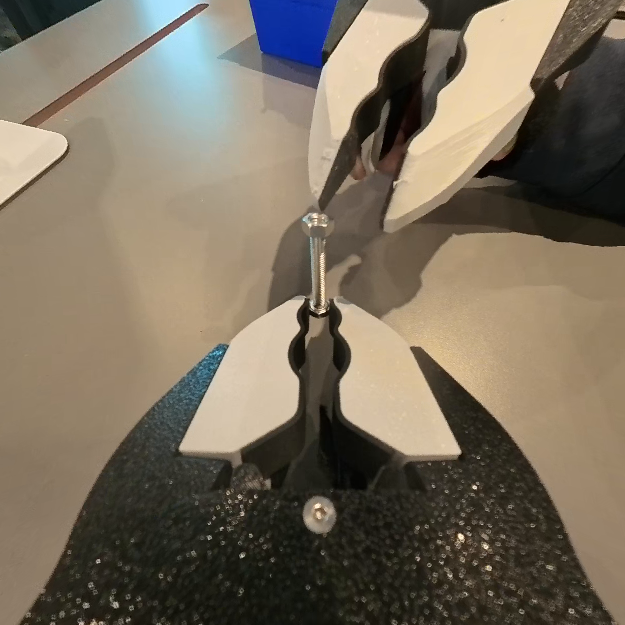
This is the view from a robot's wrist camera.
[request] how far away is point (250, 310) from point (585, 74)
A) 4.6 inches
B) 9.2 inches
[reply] B
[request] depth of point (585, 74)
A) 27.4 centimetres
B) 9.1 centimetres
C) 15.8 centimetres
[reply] C
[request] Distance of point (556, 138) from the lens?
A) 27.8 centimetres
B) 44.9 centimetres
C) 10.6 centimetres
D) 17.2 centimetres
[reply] D
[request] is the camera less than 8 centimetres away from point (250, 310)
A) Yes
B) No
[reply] B
